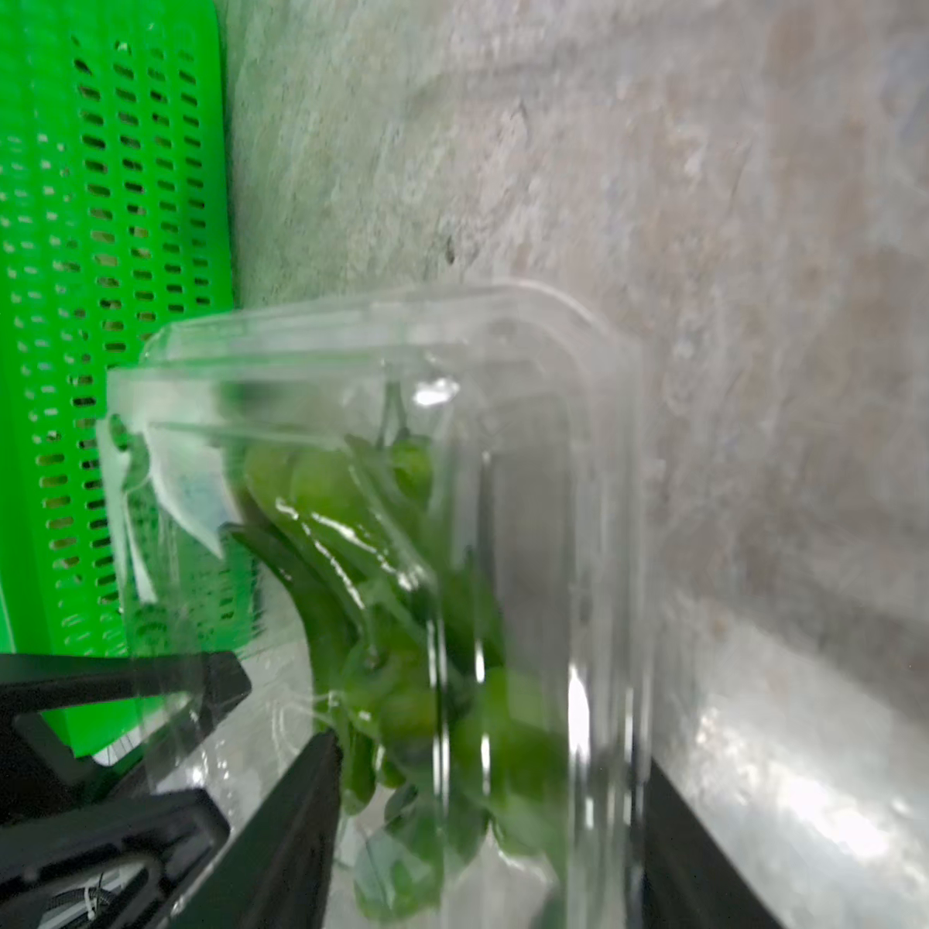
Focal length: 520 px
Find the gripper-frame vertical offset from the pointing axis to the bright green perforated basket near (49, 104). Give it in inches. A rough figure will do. The gripper should go 4 in up.
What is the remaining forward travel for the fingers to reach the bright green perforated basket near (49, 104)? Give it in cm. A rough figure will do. Roughly 15 cm.
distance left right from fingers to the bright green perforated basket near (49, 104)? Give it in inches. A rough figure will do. 6 in to the left or so.
